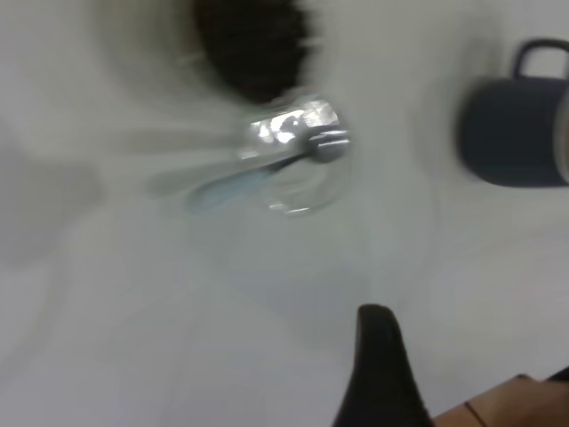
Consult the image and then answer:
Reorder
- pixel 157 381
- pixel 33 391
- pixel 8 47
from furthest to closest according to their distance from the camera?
pixel 157 381 > pixel 33 391 > pixel 8 47

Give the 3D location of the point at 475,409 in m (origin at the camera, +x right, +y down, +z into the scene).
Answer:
(0.186, 0.191, 0.554)

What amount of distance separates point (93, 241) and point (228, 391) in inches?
5.60

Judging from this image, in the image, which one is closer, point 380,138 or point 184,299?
point 184,299

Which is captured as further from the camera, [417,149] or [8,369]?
[417,149]

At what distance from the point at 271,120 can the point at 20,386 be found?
21.5cm

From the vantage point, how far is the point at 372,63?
41.1 centimetres

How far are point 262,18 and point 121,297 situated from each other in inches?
6.87

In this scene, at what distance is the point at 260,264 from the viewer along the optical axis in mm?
374

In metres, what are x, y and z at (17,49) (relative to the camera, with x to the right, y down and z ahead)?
(-0.135, -0.084, 0.271)

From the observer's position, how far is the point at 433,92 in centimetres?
45.5

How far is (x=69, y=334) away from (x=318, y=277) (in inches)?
7.00

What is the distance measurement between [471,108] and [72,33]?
0.32 meters

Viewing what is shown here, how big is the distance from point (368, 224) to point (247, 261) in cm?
11.3

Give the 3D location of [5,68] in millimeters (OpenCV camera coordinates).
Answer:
(-139, -74, 269)

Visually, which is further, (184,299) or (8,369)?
(184,299)

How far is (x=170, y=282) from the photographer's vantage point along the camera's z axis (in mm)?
335

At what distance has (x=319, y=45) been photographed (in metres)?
0.38

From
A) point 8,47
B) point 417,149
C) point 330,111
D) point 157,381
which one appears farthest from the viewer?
point 417,149

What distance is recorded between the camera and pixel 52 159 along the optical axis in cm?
28.6

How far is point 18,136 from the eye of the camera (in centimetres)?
27.6

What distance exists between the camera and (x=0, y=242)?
0.28 metres

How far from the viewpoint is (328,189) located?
1.316 feet
